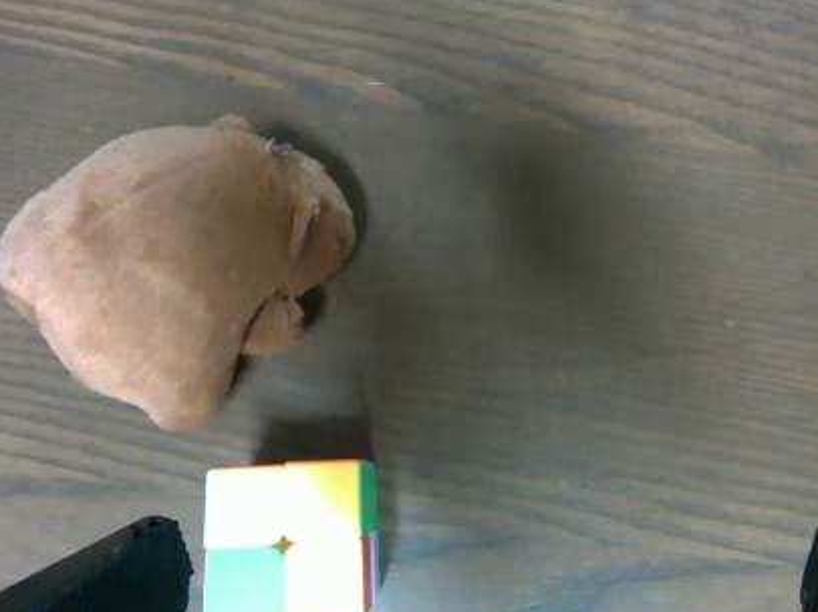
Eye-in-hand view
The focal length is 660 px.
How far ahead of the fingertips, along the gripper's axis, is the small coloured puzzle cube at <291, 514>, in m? ~0.088 m
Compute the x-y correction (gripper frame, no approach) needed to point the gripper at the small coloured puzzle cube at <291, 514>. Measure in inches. Left by 2.4 in and down by 2.9 in
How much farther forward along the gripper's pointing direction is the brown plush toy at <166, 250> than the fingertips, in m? ~0.111 m
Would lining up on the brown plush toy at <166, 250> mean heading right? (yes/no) No
